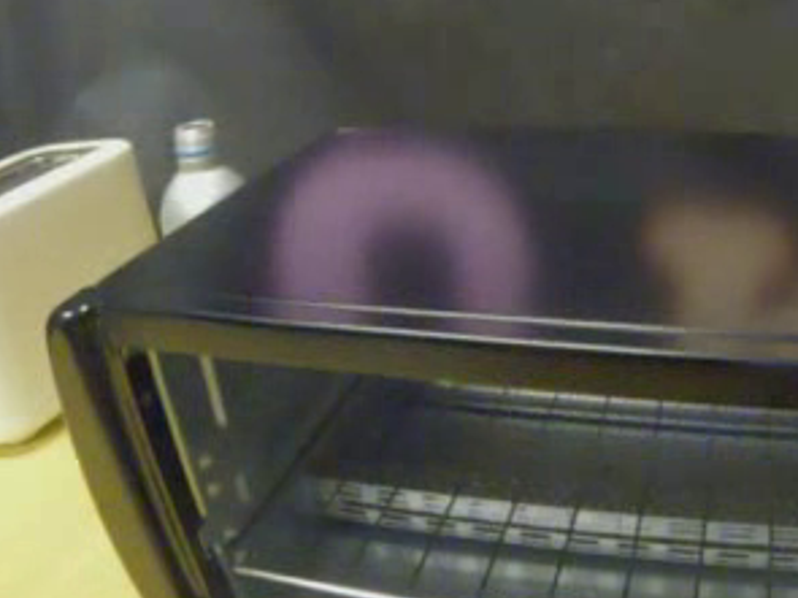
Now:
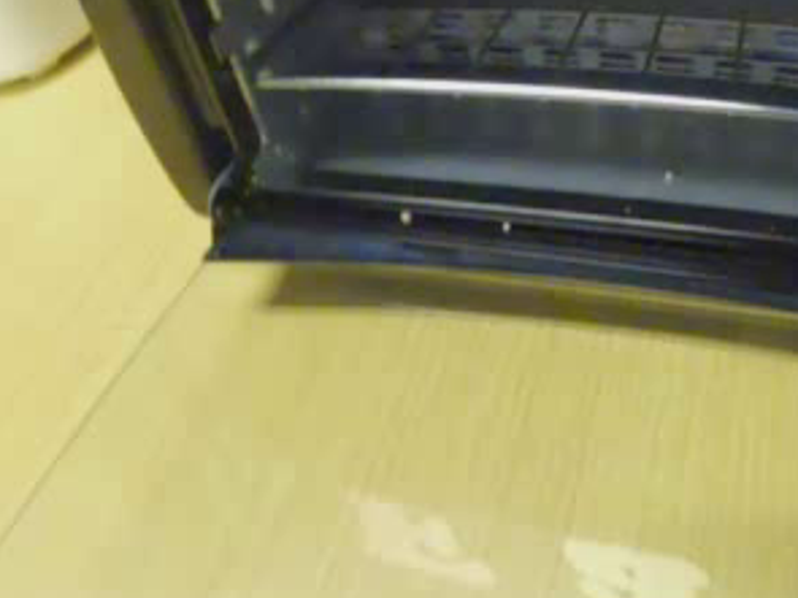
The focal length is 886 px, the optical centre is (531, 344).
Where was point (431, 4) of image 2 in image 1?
[381, 481]
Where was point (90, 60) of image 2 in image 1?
[67, 435]
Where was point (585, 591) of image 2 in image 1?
out of view
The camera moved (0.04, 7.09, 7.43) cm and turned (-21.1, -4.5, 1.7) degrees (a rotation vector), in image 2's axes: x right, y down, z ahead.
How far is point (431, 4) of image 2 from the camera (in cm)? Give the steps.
Same point in image 1: (381, 481)
Lens distortion: too large to triangulate
Depth ~ 33.2 cm
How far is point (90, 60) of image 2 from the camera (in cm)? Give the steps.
Same point in image 1: (67, 435)
Lens distortion: too large to triangulate
Depth ~ 44.4 cm
